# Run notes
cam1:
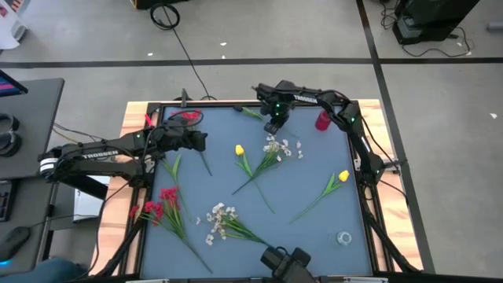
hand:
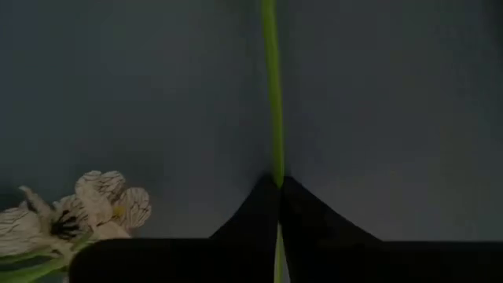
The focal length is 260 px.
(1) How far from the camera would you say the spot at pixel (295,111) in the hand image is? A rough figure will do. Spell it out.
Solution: nine centimetres
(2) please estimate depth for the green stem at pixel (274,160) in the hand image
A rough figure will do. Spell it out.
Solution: ten centimetres
